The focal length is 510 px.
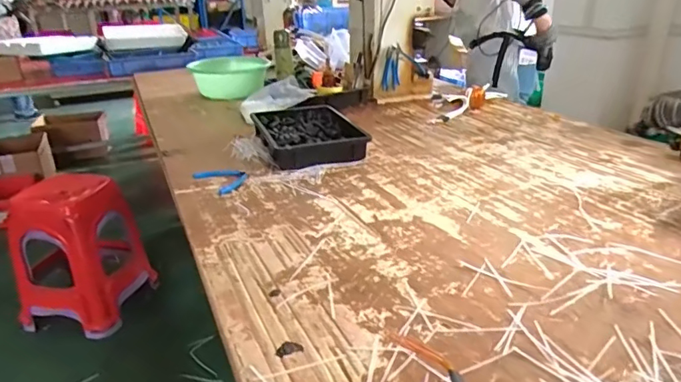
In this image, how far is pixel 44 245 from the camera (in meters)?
1.75

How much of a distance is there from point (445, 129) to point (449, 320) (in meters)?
0.89

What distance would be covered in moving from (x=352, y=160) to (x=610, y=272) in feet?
2.12

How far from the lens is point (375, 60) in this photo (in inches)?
69.74

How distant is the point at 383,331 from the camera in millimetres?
654

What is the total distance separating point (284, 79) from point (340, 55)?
404 millimetres

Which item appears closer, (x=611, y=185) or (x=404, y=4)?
(x=611, y=185)

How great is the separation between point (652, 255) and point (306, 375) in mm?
587

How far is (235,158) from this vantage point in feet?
4.18

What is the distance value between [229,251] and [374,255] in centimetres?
24.5

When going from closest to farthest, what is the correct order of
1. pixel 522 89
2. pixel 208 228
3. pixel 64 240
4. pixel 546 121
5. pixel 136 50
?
pixel 208 228, pixel 546 121, pixel 64 240, pixel 522 89, pixel 136 50

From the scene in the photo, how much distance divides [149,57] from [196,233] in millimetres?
1947

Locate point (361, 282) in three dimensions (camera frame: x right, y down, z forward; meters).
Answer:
(0.031, 0.137, 0.759)

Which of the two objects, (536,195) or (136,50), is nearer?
(536,195)

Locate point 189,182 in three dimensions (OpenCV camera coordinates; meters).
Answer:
(-0.335, -0.018, 1.124)

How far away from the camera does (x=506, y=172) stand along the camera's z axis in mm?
1159

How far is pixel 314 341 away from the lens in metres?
0.64

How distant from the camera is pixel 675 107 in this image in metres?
1.28

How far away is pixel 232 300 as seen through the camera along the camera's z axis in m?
0.73

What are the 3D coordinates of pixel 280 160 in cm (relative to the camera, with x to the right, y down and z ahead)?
(-14.4, -7.4, 121.1)

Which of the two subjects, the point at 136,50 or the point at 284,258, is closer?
the point at 284,258

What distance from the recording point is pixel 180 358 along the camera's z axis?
1593 millimetres

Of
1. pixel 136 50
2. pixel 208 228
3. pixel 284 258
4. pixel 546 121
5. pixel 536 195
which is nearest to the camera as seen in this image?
pixel 284 258
